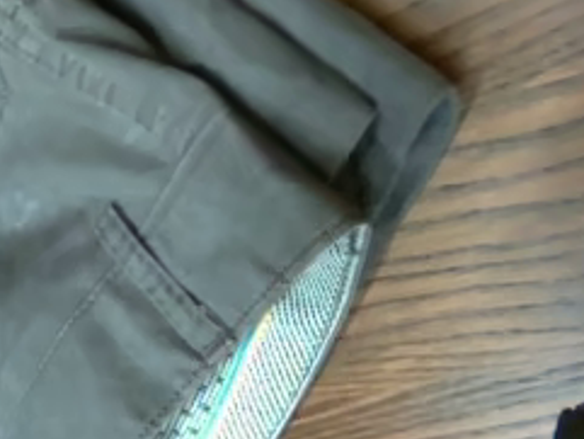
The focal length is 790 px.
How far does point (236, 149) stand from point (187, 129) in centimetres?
1.4

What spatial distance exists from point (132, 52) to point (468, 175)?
0.091 metres

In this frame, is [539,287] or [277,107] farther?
[539,287]

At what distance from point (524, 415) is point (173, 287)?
102 mm

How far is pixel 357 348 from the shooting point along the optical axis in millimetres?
239

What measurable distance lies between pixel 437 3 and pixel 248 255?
76mm

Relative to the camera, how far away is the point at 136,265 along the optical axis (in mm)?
210

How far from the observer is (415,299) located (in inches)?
8.91

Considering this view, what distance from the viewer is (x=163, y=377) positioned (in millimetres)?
211

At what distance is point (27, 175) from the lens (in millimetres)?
219

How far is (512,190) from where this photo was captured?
0.205 m

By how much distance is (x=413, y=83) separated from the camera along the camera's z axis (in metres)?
0.186

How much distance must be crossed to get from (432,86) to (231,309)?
2.85 inches

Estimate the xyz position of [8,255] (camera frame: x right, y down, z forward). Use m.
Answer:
(-0.086, 0.011, 0.231)

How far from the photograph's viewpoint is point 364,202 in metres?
0.202

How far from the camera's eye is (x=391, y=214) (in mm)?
205

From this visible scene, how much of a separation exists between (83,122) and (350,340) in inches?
3.97

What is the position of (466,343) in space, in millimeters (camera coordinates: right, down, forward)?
(46, 33, 226)

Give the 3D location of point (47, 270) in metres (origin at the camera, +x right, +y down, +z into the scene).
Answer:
(-0.072, 0.015, 0.224)

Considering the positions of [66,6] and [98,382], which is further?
[98,382]
